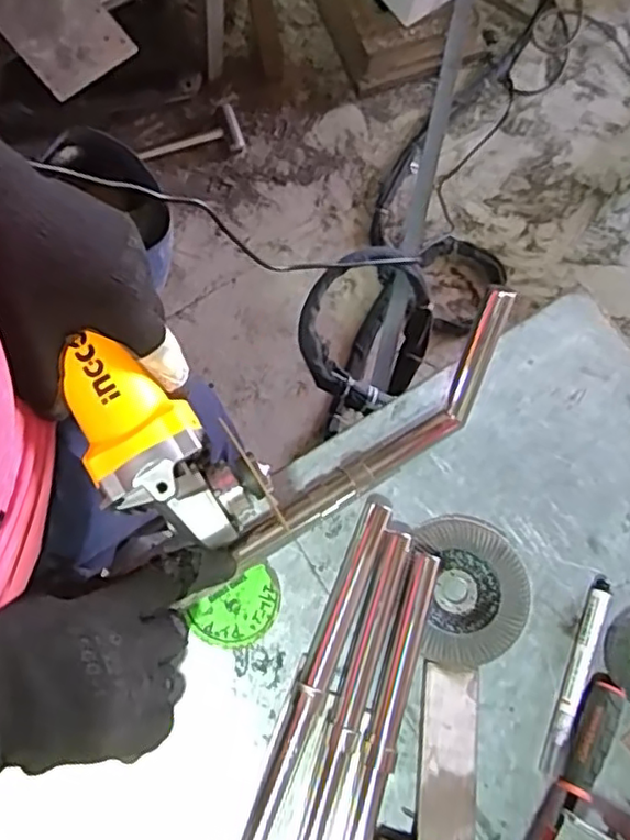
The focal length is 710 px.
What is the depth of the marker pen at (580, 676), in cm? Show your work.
Edges: (604, 576), (547, 776)
Actual size across the line of sight ~ 13.8 cm
Apparent size = sqrt((604 - 547)**2 + (776 - 576)**2) = 208 px
Depth = focal length * actual size / apparent size = 710 * 13.8 / 208 = 47.1 cm
